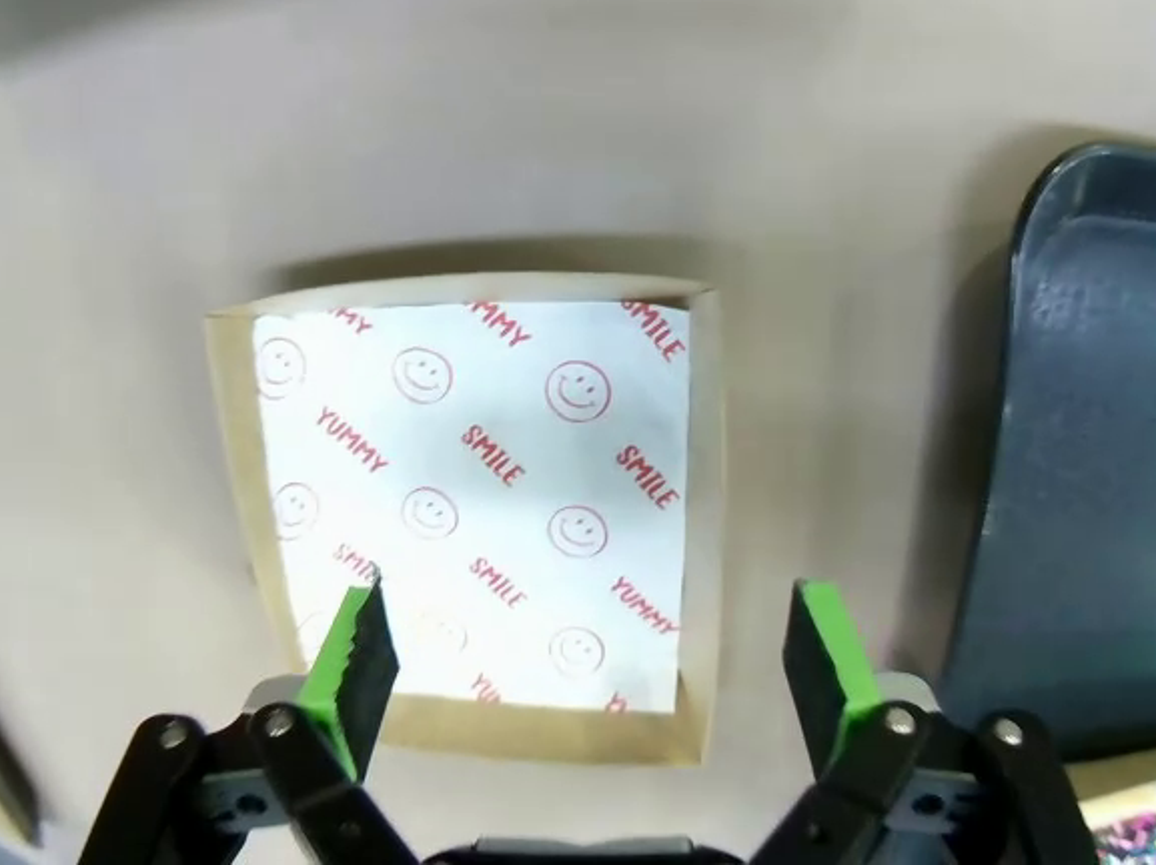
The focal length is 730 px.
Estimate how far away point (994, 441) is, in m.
0.160
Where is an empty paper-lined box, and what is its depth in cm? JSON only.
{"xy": [483, 487], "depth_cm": 21.0}
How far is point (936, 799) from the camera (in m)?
0.082
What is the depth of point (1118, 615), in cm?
19.0
